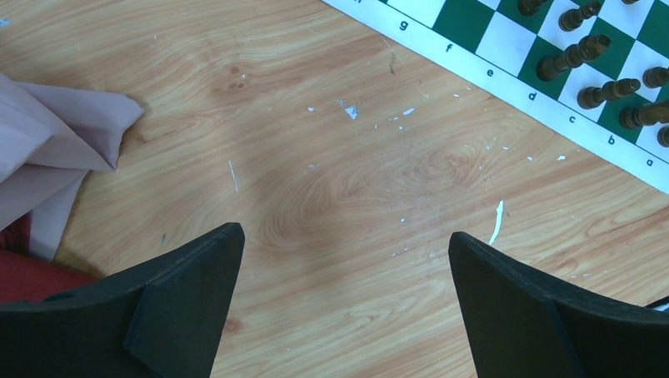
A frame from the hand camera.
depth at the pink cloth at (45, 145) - 17.3 centimeters
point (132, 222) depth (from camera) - 24.7 centimeters
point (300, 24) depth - 25.3 centimeters
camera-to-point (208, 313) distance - 11.6 centimeters
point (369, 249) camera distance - 26.0 centimeters
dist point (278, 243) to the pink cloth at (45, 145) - 14.1 centimeters
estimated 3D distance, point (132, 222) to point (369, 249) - 16.5 centimeters
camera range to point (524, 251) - 26.9 centimeters
